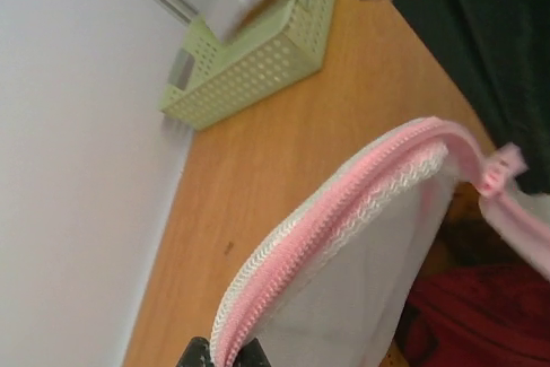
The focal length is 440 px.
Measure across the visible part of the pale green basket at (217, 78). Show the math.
True span ≈ 29.6 cm
Edge pixels: (165, 90), (332, 7)
Apparent span = √((332 - 165)² + (90 - 7)²) = 186 px
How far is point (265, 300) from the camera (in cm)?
9.1
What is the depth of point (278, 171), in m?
0.538
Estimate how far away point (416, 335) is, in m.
0.282
